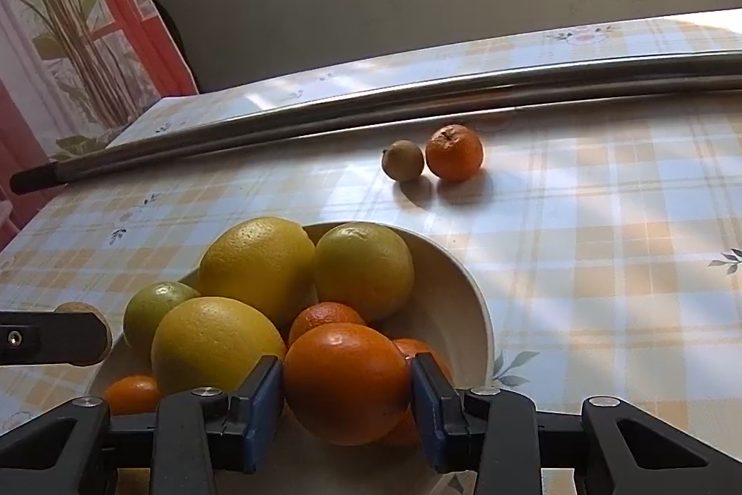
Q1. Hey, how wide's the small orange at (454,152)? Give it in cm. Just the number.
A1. 3.6

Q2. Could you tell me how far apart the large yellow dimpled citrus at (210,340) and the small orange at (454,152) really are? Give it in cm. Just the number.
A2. 18.8

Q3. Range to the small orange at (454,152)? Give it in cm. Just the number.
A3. 32.2

